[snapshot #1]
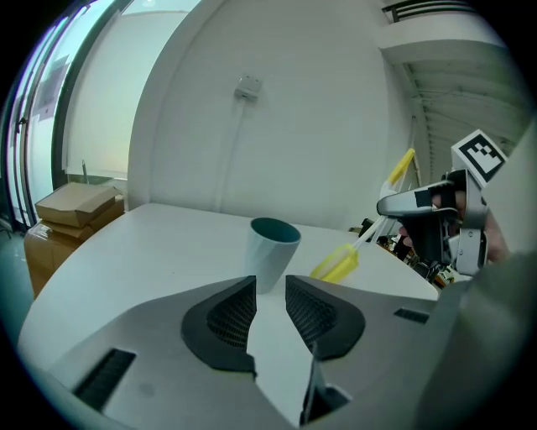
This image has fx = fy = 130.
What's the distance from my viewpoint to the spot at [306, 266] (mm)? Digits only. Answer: 301
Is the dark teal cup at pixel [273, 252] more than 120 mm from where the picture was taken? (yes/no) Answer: Yes
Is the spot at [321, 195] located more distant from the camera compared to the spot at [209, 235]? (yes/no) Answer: Yes
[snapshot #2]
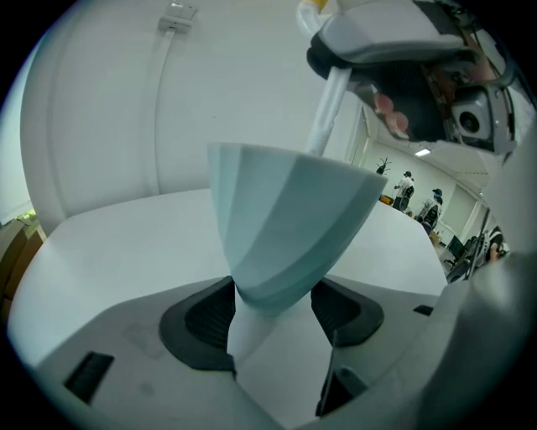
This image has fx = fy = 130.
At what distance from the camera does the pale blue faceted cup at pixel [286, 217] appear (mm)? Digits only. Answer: 37
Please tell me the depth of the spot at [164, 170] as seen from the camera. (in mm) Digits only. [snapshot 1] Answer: 354
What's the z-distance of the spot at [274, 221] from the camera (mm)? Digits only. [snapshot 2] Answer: 39
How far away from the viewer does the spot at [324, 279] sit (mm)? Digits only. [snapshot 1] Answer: 176
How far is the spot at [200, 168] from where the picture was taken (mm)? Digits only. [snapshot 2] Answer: 336
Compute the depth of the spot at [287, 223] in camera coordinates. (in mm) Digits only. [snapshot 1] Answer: 216
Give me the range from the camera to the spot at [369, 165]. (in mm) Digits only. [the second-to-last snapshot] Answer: 715
